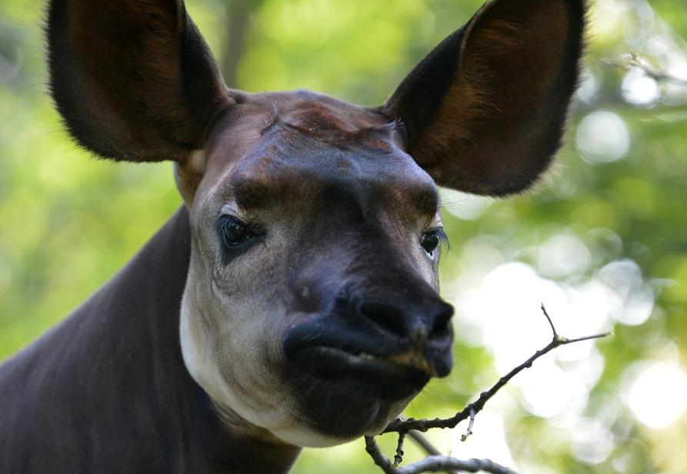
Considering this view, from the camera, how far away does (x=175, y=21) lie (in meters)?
5.92

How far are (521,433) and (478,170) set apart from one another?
10080 mm

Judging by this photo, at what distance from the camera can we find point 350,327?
4585mm

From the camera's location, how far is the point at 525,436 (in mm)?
16712

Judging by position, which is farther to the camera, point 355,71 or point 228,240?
point 355,71

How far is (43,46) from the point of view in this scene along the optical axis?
6.08m

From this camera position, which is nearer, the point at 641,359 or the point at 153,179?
the point at 641,359

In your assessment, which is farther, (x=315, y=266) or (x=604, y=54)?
(x=604, y=54)

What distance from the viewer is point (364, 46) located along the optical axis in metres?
22.2

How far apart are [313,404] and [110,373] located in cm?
162

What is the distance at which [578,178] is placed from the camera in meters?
17.9

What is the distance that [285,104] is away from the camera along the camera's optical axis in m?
6.15

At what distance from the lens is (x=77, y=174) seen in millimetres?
26724

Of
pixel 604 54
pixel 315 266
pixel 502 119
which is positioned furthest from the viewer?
pixel 604 54

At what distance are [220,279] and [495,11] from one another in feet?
4.43

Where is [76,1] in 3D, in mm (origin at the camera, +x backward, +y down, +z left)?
(-5940, -657, 743)

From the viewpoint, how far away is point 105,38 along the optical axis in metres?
6.14

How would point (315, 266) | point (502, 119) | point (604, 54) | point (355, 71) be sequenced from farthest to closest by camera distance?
point (355, 71), point (604, 54), point (502, 119), point (315, 266)

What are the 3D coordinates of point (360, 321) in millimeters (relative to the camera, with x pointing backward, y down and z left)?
(-4546, 180, -36)

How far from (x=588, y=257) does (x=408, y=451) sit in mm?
2451

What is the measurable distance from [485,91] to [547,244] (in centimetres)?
1181

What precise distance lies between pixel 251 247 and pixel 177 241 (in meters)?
1.05

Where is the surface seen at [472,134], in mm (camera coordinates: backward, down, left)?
(-6837, -328, -414)
